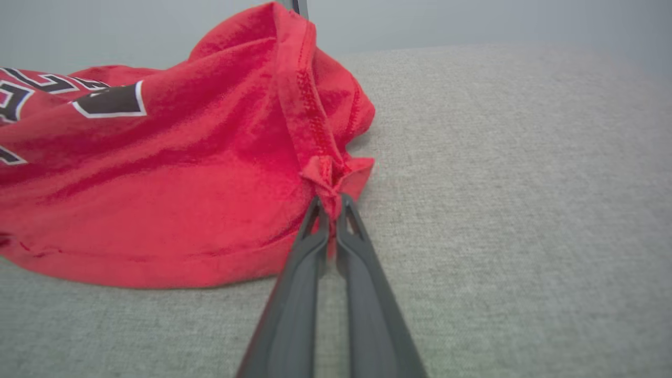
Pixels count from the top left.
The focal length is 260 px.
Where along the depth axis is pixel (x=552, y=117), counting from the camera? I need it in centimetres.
18.0 cm

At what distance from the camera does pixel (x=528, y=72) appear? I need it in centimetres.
23.4 cm

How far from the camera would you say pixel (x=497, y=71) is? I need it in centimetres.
23.8 cm

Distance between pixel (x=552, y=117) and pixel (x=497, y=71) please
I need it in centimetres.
8.3 cm

